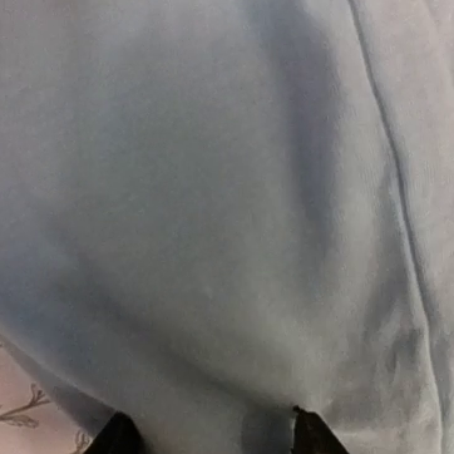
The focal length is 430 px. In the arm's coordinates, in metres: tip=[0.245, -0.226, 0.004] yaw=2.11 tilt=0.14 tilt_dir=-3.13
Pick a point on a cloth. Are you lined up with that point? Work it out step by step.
Cloth: at (241, 171)
Spot straight below the gripper: (214, 421)
Error right in the image ≈ 0.005 m
Error up in the image ≈ 0.061 m
Image right, in the arm's axes = (cos(yaw), sin(yaw)) = (cos(2.11), sin(2.11)) = (-0.513, 0.858)
Image up, in the arm's axes = (-sin(yaw), cos(yaw)) = (-0.858, -0.513)
Move = error right × image right + error up × image up = 0.005 × (-0.513, 0.858) + 0.061 × (-0.858, -0.513) = (-0.055, -0.027) m
Target = tip + move = (0.245, -0.226) + (-0.055, -0.027) = (0.190, -0.253) m
Length of the move = √((-0.055)² + (-0.027)²) = 0.061 m
Lined up (within 0.02 m)? 0.061 ≥ 0.02, so no
